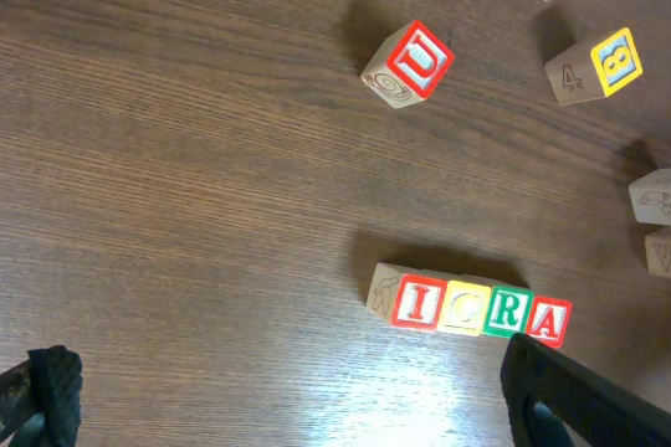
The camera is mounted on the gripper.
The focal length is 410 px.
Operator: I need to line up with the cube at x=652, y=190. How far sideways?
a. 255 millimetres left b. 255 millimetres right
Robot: b
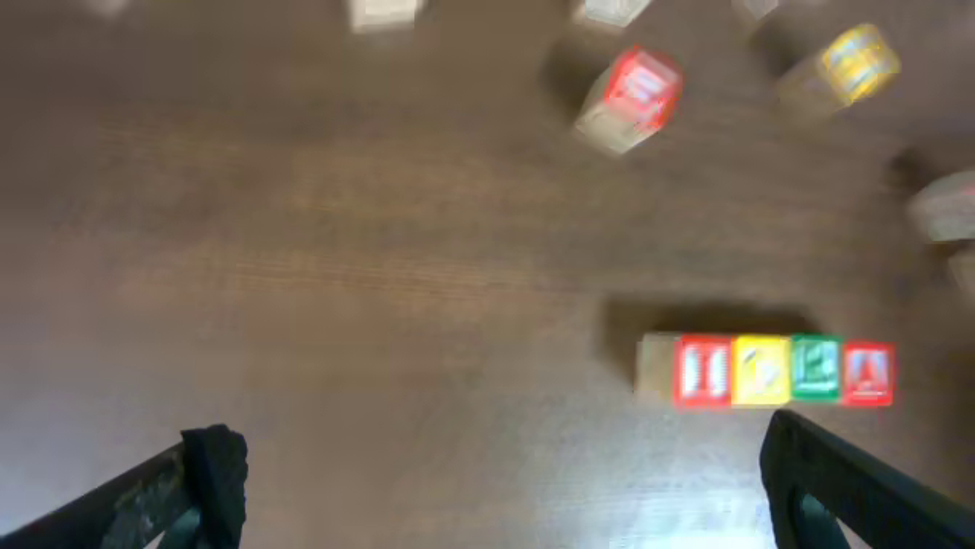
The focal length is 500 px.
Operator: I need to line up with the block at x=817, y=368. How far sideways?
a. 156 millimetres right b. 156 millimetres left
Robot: a
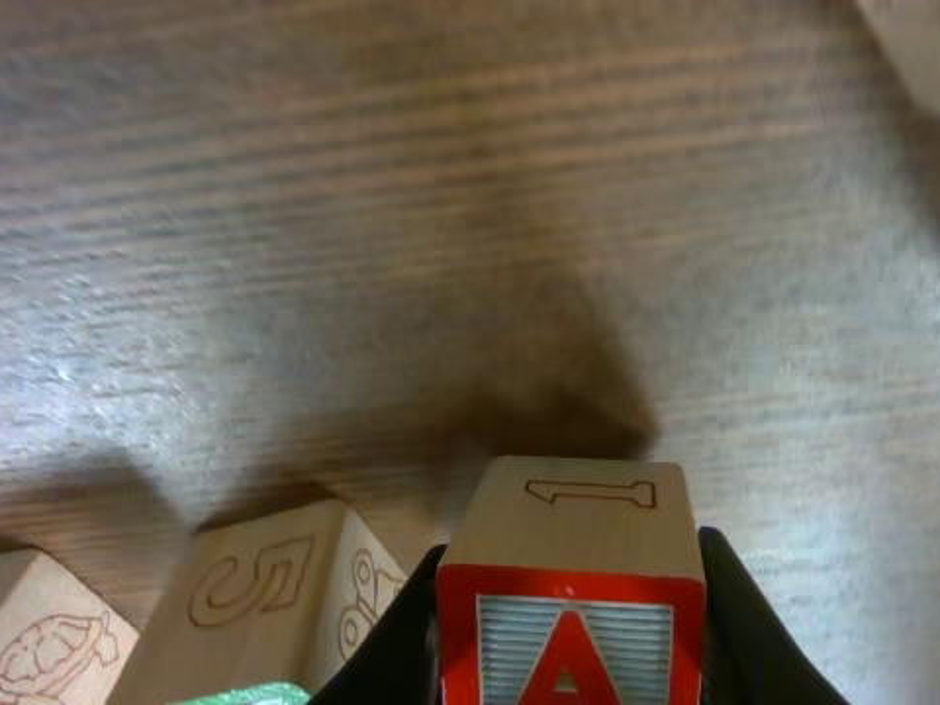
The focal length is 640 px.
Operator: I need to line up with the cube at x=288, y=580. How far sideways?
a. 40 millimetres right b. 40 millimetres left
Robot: b
